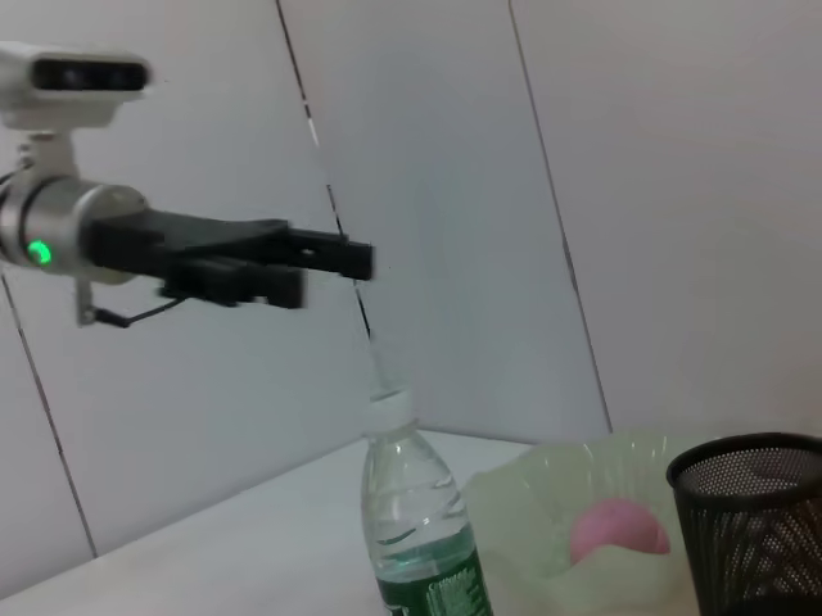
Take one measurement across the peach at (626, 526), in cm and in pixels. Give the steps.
Physical size ~ 5.9 cm
Endpoints: (570, 533), (660, 523)
Size in pixels = sqrt((660 - 570)**2 + (533 - 523)**2) = 91 px
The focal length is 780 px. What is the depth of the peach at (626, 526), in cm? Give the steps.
Depth = focal length * physical size / size in pixels = 780 * 5.9 / 91 = 50.6 cm
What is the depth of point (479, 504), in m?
0.596
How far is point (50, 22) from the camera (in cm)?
85.7
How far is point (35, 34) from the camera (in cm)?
84.8
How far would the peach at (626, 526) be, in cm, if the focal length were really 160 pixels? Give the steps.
Depth = focal length * physical size / size in pixels = 160 * 5.9 / 91 = 10.4 cm
